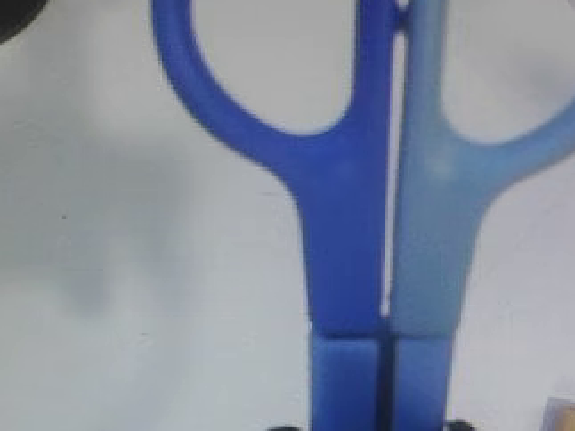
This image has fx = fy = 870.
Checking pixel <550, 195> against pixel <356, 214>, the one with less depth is pixel <356, 214>.
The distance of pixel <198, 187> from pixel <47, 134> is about 5.3 centimetres.
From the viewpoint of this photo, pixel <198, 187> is 30.8 centimetres away.
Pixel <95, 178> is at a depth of 30.7 centimetres.
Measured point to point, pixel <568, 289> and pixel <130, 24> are 18.0 centimetres apart.
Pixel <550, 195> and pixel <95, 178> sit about 16.1 centimetres from each other.
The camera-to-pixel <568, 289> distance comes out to 31.2 centimetres.
